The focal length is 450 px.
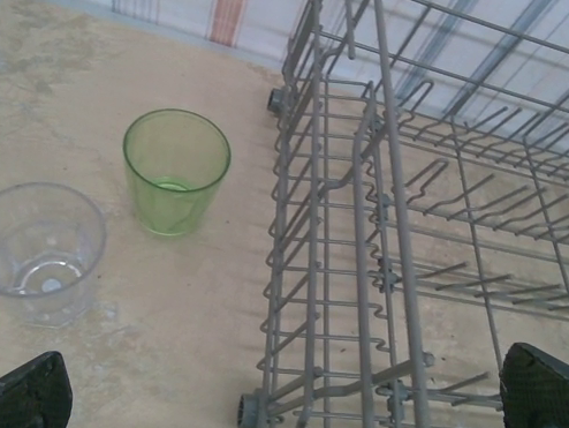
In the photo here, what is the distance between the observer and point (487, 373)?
0.434 metres

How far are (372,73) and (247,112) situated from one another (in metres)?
0.207

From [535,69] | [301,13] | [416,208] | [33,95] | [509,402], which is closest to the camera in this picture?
[509,402]

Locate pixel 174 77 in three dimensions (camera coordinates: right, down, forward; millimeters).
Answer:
(-127, -157, 516)

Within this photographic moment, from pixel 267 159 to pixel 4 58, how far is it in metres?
0.294

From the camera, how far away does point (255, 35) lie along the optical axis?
585 millimetres

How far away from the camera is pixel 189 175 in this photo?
0.433 m

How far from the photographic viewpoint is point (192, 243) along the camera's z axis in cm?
41.2

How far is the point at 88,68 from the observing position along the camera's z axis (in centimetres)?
48.5

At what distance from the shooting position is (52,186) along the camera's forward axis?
30.4cm

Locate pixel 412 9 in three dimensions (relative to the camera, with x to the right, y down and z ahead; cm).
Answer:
(15.6, -24.8, 54.5)

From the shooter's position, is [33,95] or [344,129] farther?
[344,129]

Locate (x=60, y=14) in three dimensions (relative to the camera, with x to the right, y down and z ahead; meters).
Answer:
(-0.261, -0.233, 0.515)

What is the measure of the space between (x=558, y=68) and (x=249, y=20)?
0.413 metres

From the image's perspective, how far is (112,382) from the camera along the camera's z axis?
13.08 inches

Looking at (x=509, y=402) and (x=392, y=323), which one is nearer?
(x=509, y=402)

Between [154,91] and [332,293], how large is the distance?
29.1 centimetres

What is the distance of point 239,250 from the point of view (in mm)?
423

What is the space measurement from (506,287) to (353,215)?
0.625 feet

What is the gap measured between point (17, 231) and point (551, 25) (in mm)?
619

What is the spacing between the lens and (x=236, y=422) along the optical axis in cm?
34.5

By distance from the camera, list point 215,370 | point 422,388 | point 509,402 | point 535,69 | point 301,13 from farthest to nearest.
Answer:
point 535,69
point 301,13
point 215,370
point 422,388
point 509,402

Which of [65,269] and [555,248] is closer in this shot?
[65,269]
